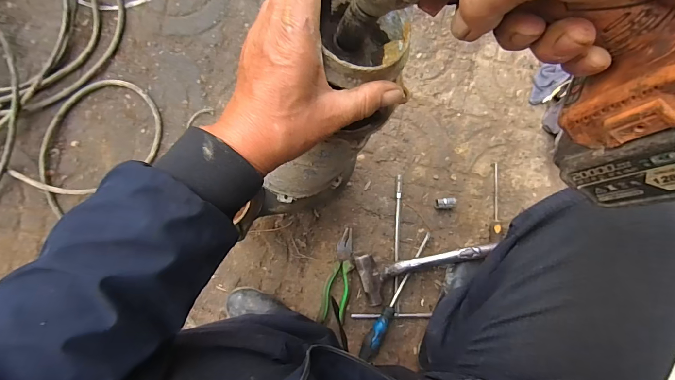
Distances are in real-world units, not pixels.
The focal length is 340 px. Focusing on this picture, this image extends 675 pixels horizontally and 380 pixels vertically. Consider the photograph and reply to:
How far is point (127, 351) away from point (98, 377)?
1.8 centimetres

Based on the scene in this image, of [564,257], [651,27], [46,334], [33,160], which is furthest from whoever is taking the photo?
[33,160]

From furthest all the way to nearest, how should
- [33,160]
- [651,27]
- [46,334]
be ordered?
[33,160] > [46,334] > [651,27]

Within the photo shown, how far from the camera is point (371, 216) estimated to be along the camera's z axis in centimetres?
70.5

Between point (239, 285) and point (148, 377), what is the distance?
1.487 ft

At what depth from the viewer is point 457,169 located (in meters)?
0.720

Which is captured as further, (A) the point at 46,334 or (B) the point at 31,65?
(B) the point at 31,65

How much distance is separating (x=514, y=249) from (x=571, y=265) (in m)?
0.065

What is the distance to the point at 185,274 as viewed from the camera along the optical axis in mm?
228

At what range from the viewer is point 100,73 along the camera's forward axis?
25.25 inches

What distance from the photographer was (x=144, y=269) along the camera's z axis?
0.679 feet

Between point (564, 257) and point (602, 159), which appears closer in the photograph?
point (602, 159)

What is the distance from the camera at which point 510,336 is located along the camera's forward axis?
397mm

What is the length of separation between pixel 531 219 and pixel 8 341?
46.3 centimetres

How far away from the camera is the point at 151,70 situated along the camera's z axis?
0.654 meters

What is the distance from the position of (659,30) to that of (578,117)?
52 mm

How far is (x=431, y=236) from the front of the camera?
2.355ft

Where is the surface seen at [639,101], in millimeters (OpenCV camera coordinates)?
(155, -46, 175)

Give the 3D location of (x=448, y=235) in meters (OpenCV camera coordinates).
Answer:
(0.235, 0.097, 0.719)

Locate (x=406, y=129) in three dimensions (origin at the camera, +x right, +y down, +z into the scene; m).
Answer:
(0.145, -0.128, 0.714)

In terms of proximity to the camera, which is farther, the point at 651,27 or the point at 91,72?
the point at 91,72

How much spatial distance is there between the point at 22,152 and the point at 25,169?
1.27 inches

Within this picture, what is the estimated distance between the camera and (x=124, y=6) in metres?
0.644
